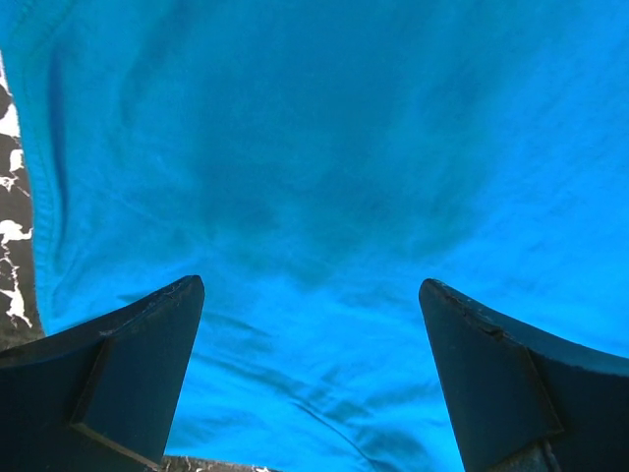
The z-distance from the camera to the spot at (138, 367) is 0.096 metres.
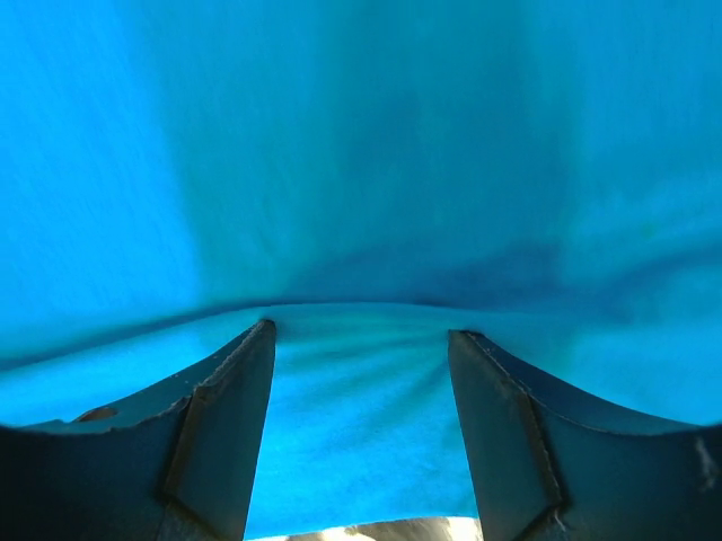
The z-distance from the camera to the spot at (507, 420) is 0.090 metres.
